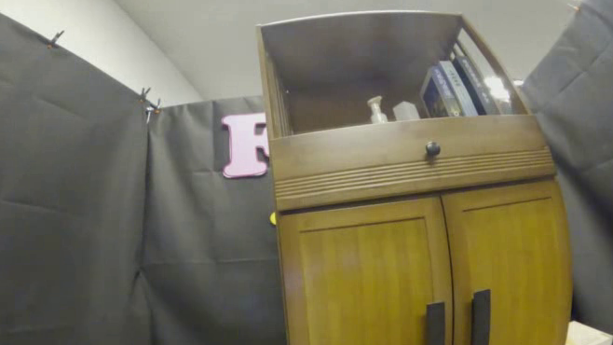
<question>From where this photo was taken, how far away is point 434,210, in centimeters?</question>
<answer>40.0</answer>
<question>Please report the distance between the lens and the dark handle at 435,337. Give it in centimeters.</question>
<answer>32.4</answer>
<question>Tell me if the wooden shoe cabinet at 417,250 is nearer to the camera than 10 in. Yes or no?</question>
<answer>no</answer>
